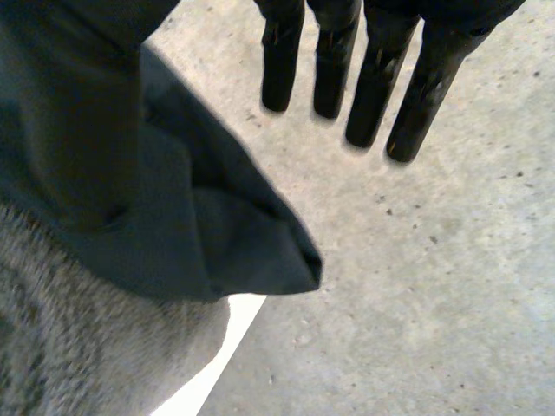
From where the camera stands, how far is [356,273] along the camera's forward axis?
520mm

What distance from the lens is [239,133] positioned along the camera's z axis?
533 mm

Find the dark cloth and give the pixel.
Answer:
[217, 234]

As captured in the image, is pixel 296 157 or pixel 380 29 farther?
pixel 296 157

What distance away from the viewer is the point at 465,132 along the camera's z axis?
47.3 cm

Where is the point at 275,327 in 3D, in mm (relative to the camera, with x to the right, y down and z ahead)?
(1, 198, 553)

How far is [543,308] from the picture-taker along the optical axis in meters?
0.47

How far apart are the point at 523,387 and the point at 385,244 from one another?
0.931 feet

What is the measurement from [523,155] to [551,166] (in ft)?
0.12

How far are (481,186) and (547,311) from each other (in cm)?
19.8

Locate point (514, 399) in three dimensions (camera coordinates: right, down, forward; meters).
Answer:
(0.350, 0.284, 0.494)

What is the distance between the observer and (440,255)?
49.5 cm

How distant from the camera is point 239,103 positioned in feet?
1.74

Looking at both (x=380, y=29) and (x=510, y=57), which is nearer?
(x=380, y=29)

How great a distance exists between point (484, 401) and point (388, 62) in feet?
1.90

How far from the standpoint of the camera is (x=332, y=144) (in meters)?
0.51

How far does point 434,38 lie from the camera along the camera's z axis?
102 millimetres
